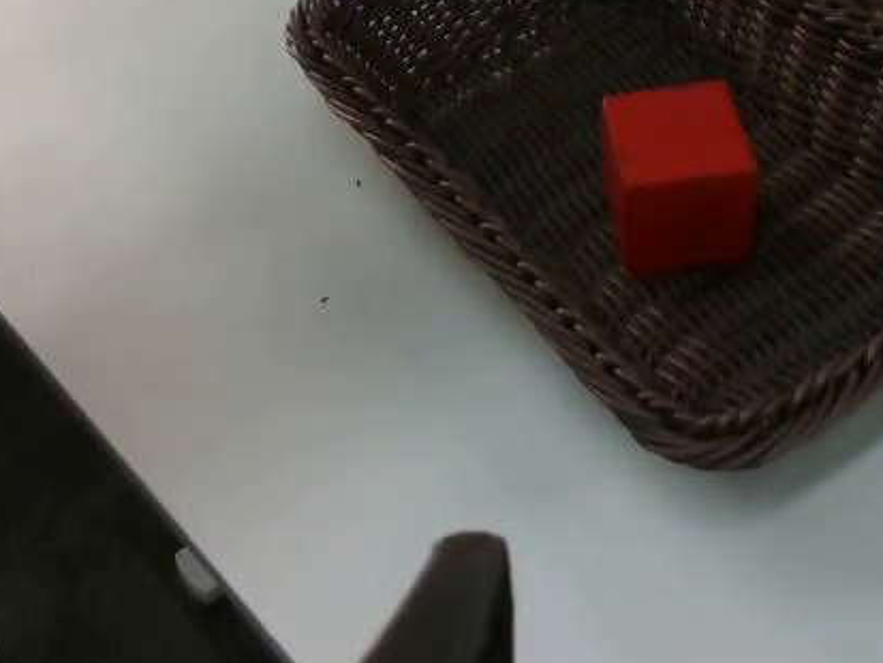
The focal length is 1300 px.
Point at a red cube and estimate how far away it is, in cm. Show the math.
Position in the image: (680, 165)
Edges: (669, 89), (693, 265)
Apparent span = √((693 − 669)² + (265 − 89)²) = 178 px
Actual span ≈ 6.7 cm
Distance = focal length × actual span ÷ apparent span = 1300 × 6.7 ÷ 178 = 48.9 cm
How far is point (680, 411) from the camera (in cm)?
39.7
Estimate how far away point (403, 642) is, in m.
0.093
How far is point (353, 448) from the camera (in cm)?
46.9
